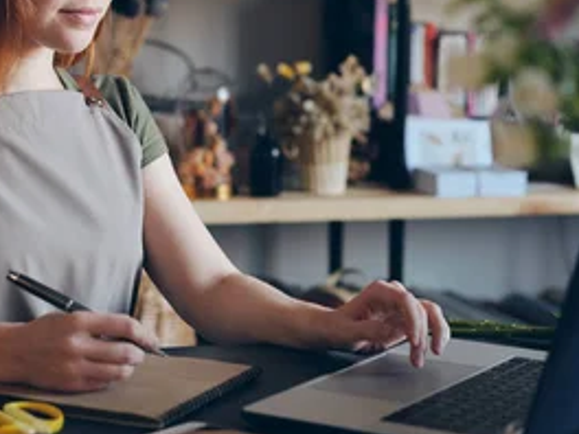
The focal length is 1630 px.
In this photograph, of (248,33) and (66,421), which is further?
(248,33)

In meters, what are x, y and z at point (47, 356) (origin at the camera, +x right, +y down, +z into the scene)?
(-0.21, 0.12, 1.40)

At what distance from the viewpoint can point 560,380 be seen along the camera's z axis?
1198mm

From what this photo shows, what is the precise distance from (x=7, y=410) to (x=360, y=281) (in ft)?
6.87

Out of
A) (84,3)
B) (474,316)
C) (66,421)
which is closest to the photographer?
(66,421)

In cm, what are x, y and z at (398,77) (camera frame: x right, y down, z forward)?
(21, -27, 316)

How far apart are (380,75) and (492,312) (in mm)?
520

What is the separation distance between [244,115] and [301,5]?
258mm

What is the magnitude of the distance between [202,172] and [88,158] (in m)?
1.06

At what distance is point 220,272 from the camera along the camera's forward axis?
193 cm

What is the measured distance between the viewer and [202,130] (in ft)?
9.80

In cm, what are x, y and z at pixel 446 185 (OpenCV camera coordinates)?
(30, -6, 311)

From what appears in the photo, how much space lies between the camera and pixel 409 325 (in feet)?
5.18

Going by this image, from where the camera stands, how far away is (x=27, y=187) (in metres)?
1.83

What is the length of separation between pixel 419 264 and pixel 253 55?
60cm

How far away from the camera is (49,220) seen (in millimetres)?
1833

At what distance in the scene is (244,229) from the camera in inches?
133

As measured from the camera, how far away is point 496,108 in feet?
10.6

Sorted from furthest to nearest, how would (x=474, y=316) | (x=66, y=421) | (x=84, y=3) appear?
(x=474, y=316)
(x=84, y=3)
(x=66, y=421)

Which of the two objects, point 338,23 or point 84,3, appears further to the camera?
point 338,23

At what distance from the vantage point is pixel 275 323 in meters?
1.75

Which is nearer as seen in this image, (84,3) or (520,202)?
(84,3)

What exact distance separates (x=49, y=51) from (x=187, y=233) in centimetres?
28
